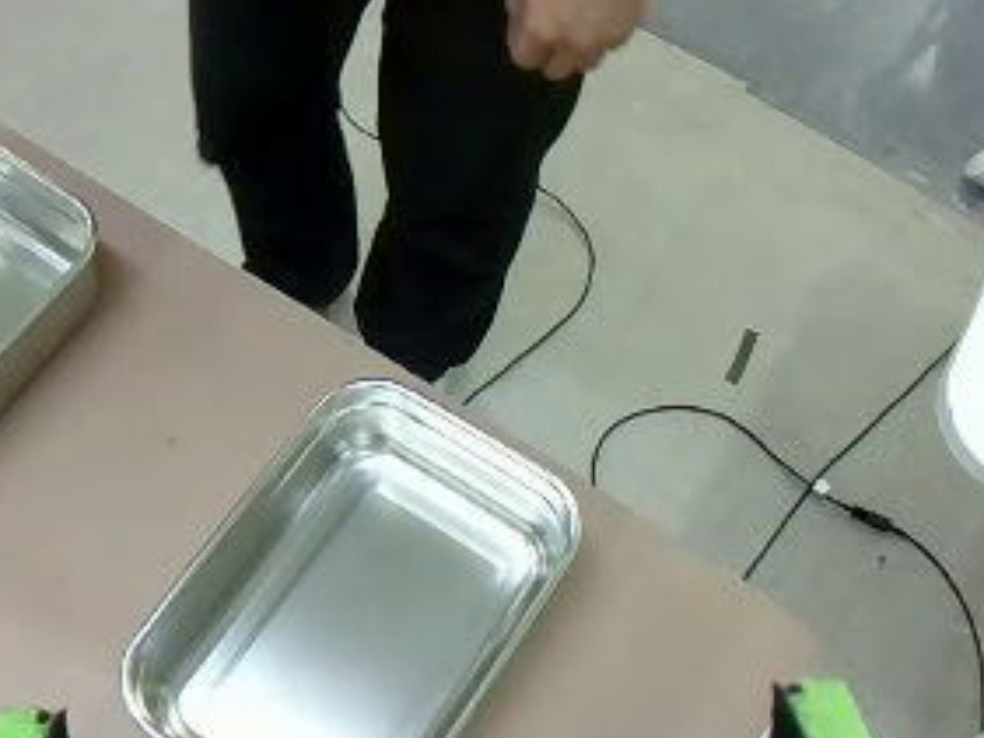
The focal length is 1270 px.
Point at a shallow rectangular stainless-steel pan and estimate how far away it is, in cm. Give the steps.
Pixel: (341, 624)
Edges: (228, 519), (482, 700)
Size in pixels = sqrt((482 - 228)^2 + (700 - 519)^2) = 312 px
True size: about 13.3 cm
Depth = focal length * true size / size in pixels = 1270 * 13.3 / 312 = 54.1 cm
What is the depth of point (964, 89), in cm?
186.7
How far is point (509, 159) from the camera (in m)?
1.123
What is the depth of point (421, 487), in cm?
57.8
